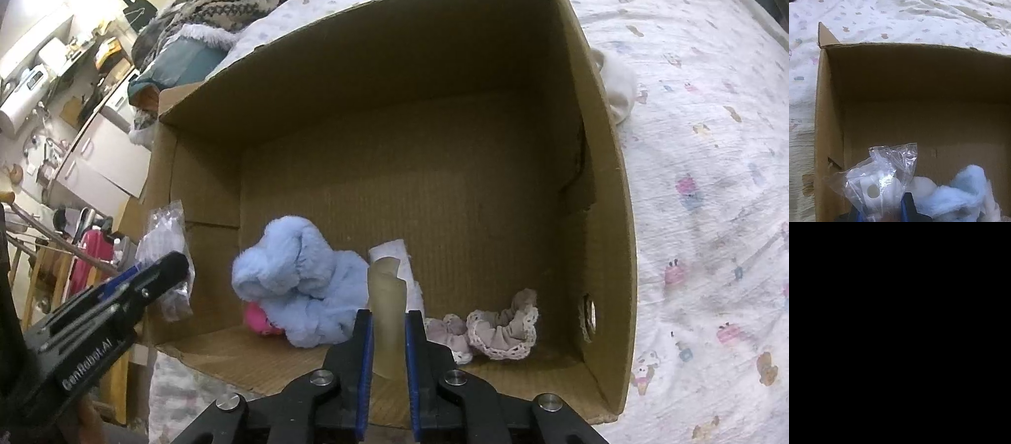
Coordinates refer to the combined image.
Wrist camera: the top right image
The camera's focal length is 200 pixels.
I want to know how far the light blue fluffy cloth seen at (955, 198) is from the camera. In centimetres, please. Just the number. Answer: 14.7
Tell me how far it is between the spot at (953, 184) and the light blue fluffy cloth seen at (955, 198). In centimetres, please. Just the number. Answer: 1.5
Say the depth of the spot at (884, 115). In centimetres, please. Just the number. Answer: 24.1
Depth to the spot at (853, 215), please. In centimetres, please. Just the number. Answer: 8.9
